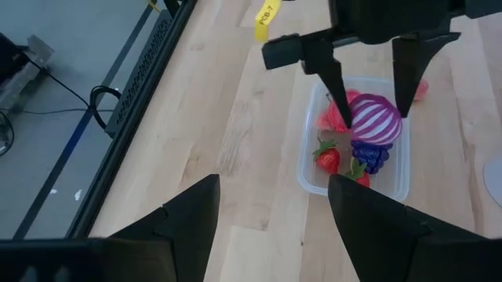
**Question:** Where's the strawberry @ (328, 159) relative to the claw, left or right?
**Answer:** Right

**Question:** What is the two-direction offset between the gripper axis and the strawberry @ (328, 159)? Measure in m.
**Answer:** Right 0.086 metres and down 0.075 metres

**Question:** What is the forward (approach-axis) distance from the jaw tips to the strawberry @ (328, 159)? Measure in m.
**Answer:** About 0.204 metres

